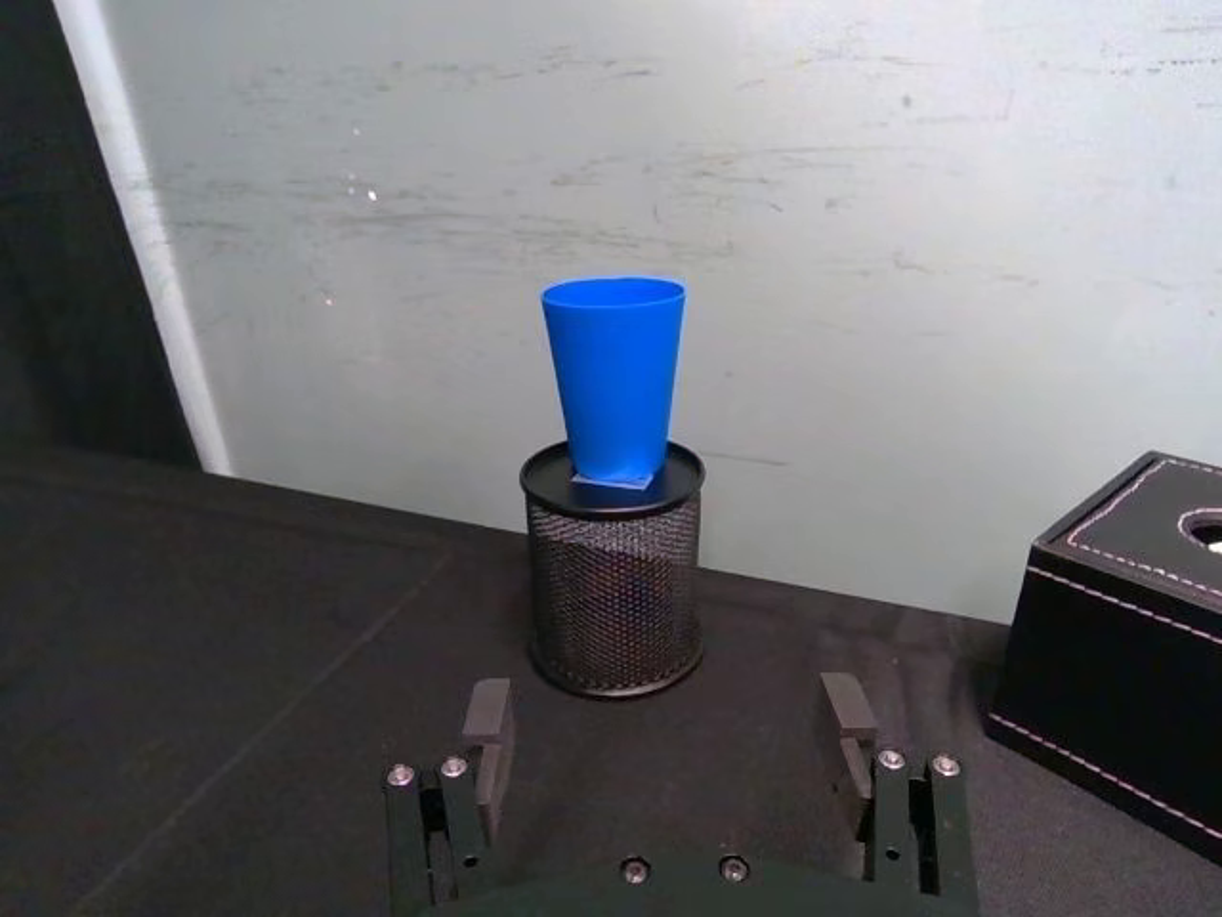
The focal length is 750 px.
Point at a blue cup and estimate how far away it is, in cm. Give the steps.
Location: (615, 371)
Edges: (558, 383), (674, 383)
Size in the image = 674 - 558 = 116 px
Physical size ~ 5.0 cm
Depth = focal length * physical size / size in the image = 750 * 5.0 / 116 = 32.3 cm
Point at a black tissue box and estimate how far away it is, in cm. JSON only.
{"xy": [1127, 648], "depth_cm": 26.2}
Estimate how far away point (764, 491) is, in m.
0.705
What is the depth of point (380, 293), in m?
0.800
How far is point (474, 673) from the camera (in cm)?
36.6
